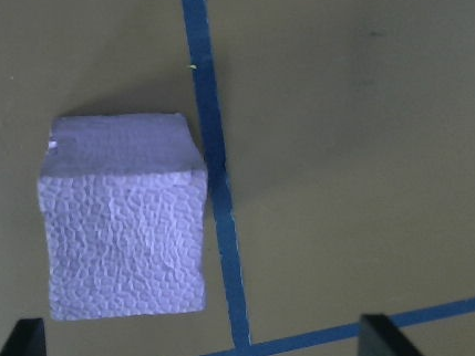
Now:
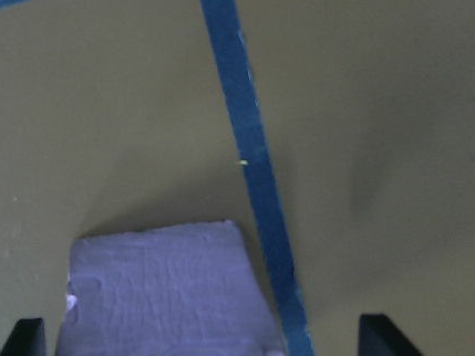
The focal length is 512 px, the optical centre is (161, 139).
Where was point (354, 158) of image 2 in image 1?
[277, 73]
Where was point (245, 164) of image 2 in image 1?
[194, 68]
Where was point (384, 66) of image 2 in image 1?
[304, 2]
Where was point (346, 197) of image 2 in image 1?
[269, 104]
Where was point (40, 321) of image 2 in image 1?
on the gripper
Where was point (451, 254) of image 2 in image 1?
[346, 161]
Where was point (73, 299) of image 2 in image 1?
[54, 143]
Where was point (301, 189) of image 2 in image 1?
[236, 94]
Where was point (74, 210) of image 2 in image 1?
[58, 92]
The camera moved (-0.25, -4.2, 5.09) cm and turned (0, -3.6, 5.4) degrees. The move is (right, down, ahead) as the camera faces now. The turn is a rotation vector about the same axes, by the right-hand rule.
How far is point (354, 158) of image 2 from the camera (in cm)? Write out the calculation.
Same point in image 1: (277, 73)
Lens distortion: small
With the camera's turn undone = (277, 73) rotated by (0, 3.6, -5.4) degrees = (304, 60)
Disparity in y = 60 − 158 = -98 px
Pixels from centre = 60 − 139 = -79 px
Depth = (focal length × move down − pixels from centre × move ahead) / disparity = (512 × (-4.2) − (-79) × 5.09) / (-98) = (-2150.4 − (-402.11)) / (-98) = -1748.29 / (-98) = 17.8 cm
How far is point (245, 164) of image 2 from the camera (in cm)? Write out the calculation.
Same point in image 1: (194, 68)
Lens distortion: small
With the camera's turn undone = (194, 68) rotated by (0, 3.6, -5.4) degrees = (220, 63)
Disparity in y = 63 − 164 = -101 px
Pixels from centre = 63 − 139 = -76 px
Depth = (focal length × move down − pixels from centre × move ahead) / disparity = (512 × (-4.2) − (-76) × 5.09) / (-101) = (-2150.4 − (-386.84)) / (-101) = -1763.56 / (-101) = 17.5 cm
